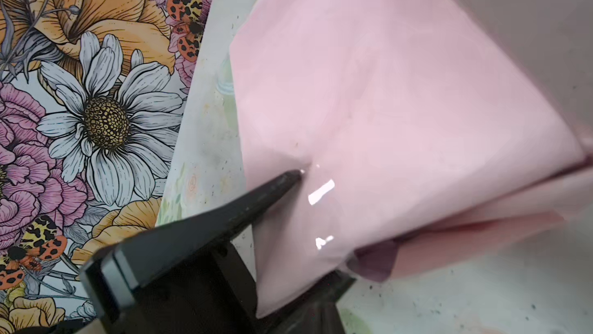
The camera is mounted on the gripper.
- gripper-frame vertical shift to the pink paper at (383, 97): up 6.4 cm
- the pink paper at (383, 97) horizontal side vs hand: right
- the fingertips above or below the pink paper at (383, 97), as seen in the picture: below
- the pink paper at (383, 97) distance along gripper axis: 2.8 cm
